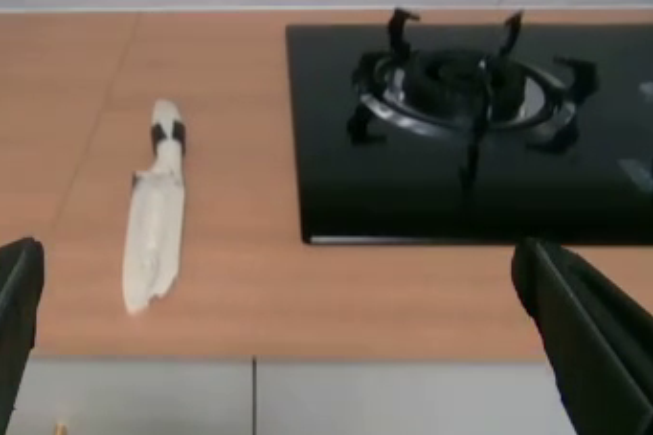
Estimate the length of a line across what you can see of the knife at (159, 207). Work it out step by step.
Physical span ≈ 4.6 cm
Endpoints: (129, 205), (184, 210)
Apparent span = √((184 − 129)² + (210 − 205)²) = 55 px
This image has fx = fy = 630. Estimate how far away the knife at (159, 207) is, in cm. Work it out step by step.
Distance from the camera = focal length × physical span / apparent span = 630 × 4.6 / 55 = 52.7 cm
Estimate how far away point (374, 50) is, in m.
0.75
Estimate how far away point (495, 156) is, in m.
0.58
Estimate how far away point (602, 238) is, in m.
0.50
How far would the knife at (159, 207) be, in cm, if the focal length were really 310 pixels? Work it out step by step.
Distance from the camera = focal length × physical span / apparent span = 310 × 4.6 / 55 = 25.9 cm
